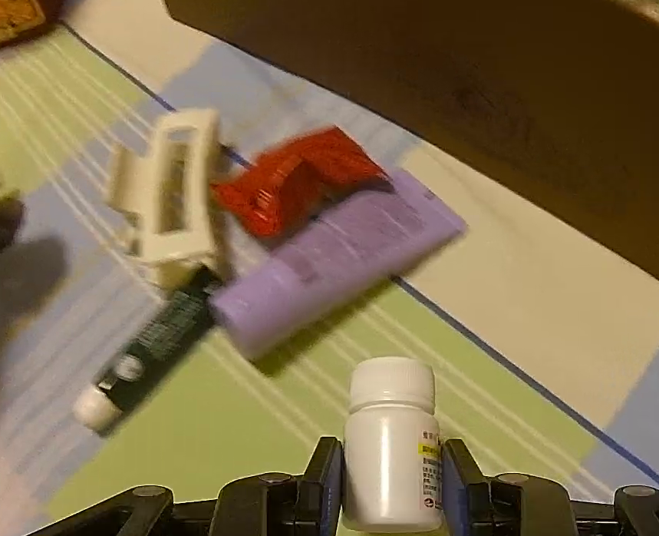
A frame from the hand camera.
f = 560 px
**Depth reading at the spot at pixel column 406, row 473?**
Approximately 12.2 cm.

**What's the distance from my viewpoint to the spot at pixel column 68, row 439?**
Approximately 21.4 cm.

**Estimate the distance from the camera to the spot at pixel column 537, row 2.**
Approximately 16.8 cm.

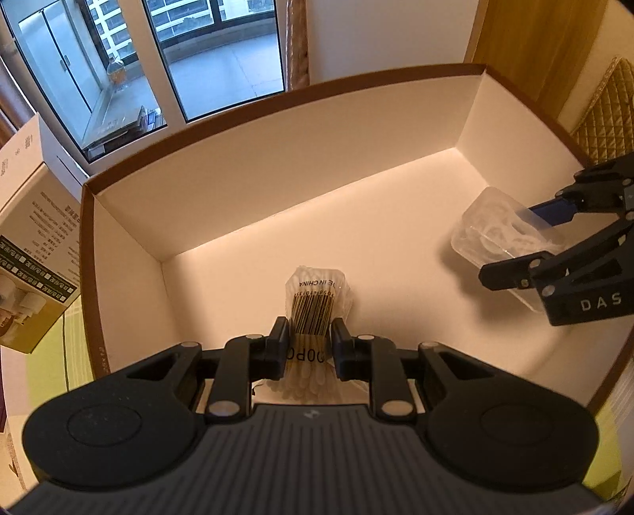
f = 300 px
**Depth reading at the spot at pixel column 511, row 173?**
Approximately 23.5 cm.

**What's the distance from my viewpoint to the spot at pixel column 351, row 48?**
Approximately 69.7 cm.

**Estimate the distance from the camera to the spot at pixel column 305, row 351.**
Approximately 13.8 cm.

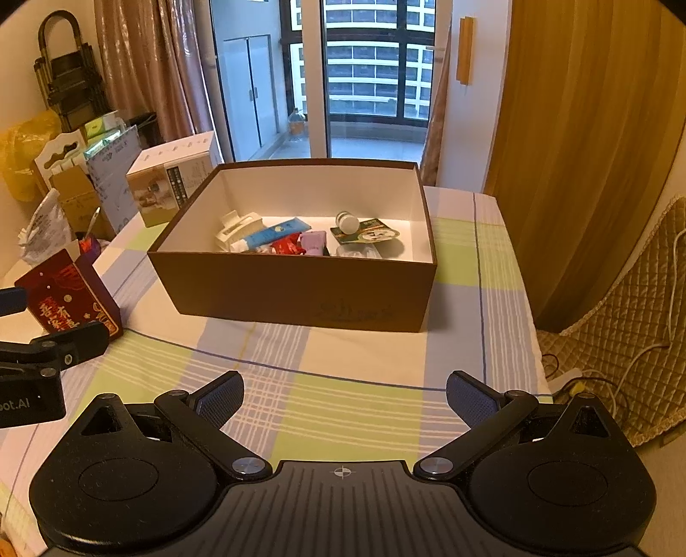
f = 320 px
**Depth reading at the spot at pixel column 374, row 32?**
Approximately 224.8 cm.

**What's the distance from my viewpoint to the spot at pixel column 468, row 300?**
Approximately 42.7 cm.

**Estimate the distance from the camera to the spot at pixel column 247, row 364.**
Approximately 37.1 cm.

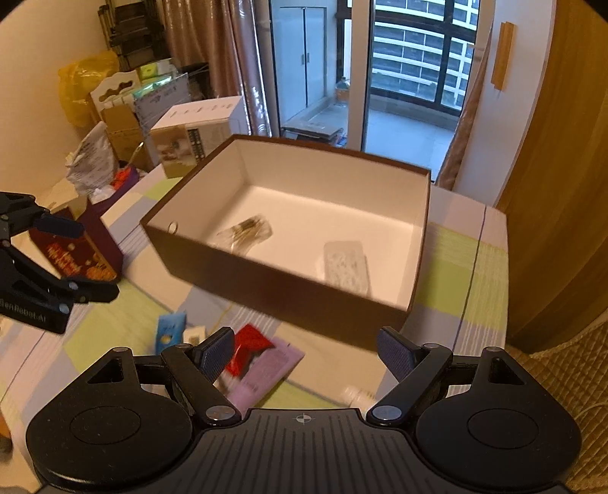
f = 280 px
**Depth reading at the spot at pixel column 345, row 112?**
Approximately 254.1 cm.

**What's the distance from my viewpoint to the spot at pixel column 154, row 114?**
Approximately 101.9 cm.

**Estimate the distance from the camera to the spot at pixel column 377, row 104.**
Approximately 250.6 cm.

